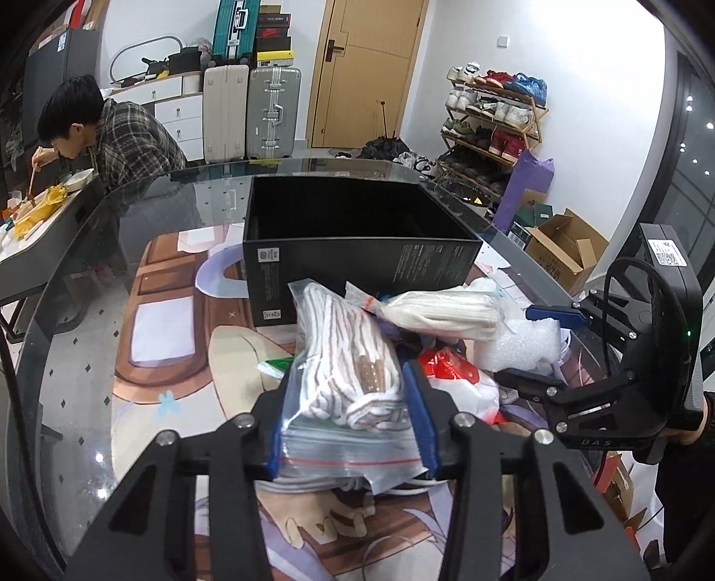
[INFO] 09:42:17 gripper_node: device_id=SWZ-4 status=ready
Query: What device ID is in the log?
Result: SWZ-4
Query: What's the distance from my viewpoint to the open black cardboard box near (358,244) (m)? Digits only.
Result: 0.171
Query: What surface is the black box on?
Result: It is on a glass table with a colorful printed pattern.
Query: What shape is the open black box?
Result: Rectangular
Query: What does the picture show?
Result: A black gripper holds a clear plastic bag of white cord in front of an open black box on a table, with a person, suitcases and a shoe rack in the background.
